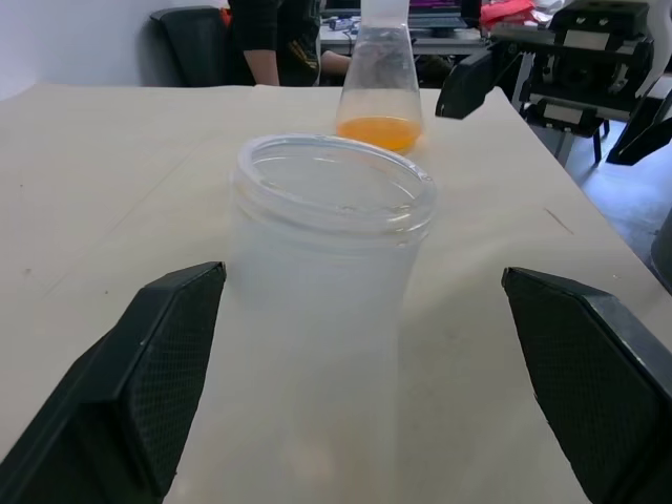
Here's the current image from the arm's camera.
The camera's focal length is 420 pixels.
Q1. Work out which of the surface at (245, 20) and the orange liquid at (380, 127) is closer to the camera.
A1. Looks like the orange liquid at (380, 127).

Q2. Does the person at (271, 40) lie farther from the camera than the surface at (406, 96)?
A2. yes

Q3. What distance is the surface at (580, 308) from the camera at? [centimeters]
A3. The surface at (580, 308) sits about 7 centimeters away.

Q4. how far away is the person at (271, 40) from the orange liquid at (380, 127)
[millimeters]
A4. Best guess: 665 millimeters.

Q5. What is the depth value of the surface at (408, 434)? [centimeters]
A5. I'd estimate 17 centimeters.

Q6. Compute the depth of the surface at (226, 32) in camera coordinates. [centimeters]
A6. I'd say 97 centimeters.

